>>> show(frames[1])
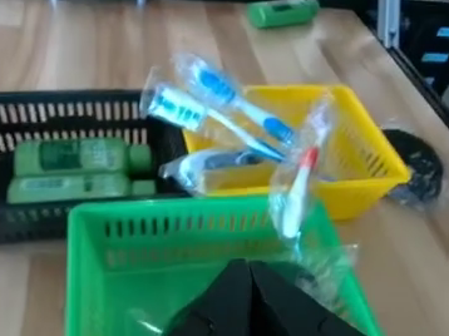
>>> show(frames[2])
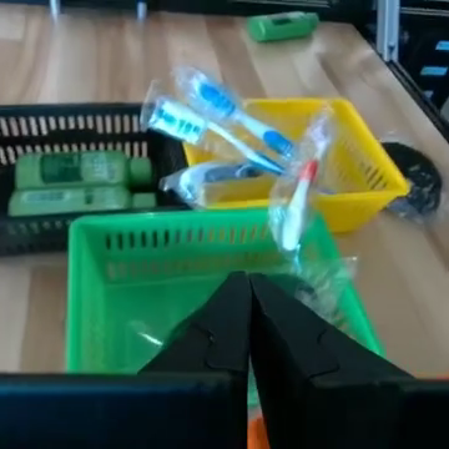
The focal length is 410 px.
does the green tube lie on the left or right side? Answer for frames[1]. left
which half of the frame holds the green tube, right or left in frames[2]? left
